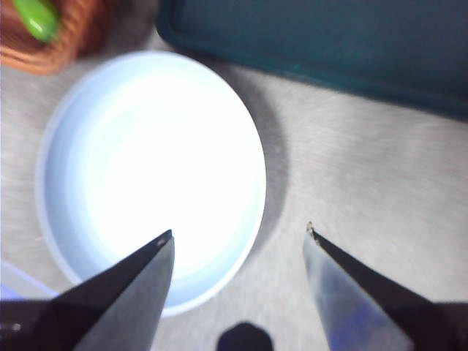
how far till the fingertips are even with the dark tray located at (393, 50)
About 137 mm.
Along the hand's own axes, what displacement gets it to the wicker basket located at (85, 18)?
That's 116 mm left, 91 mm up and 169 mm forward.
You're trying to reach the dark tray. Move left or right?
Pretty sure it's right.
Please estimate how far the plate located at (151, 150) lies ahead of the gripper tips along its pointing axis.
Close to 167 mm.
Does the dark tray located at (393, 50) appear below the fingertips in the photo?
No.
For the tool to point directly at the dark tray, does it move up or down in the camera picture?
Up in the wrist-cam view.
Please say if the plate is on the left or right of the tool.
Hmm, left.
